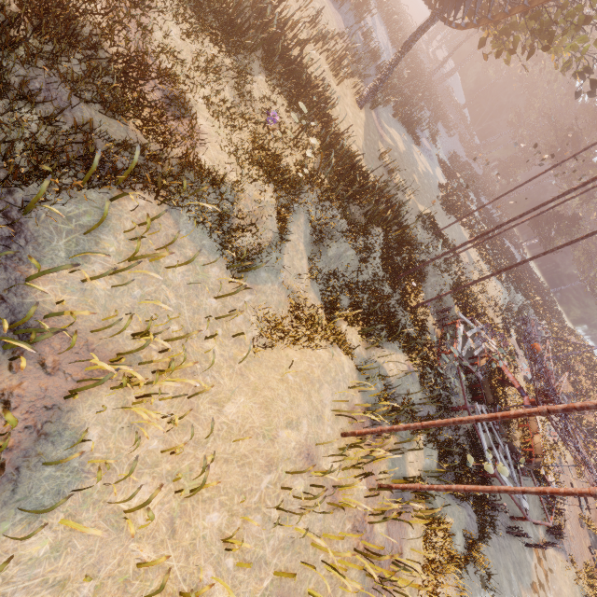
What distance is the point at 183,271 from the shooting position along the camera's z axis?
775cm

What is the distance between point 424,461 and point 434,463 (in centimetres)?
67

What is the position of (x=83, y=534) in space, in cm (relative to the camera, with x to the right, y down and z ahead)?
(-342, 376, 475)

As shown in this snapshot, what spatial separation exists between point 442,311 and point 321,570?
639 inches

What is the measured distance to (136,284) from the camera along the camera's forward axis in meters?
6.60

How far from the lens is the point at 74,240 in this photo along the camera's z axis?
18.3 feet

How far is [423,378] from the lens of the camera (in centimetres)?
1559

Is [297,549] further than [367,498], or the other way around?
[367,498]

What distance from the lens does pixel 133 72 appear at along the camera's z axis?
7.63m

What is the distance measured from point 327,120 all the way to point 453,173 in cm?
2959

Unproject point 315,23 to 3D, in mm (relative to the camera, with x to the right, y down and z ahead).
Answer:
(1020, -16235, 17641)

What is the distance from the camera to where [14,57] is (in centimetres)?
529

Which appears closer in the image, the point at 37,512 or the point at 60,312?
the point at 37,512

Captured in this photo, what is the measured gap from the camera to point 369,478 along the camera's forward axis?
376 inches

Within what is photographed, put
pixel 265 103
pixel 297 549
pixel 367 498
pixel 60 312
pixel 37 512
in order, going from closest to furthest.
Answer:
pixel 37 512 → pixel 60 312 → pixel 297 549 → pixel 367 498 → pixel 265 103

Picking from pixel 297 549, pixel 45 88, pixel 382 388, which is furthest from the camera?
pixel 382 388

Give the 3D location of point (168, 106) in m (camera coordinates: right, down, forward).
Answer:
(-3.73, -5.49, 8.55)

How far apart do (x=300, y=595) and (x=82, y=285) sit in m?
8.10

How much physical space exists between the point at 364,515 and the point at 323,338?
536 centimetres

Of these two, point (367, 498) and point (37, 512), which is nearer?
point (37, 512)

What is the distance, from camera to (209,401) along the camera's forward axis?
7.29m

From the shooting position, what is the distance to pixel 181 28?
31.6ft

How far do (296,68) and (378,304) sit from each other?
12.2 m
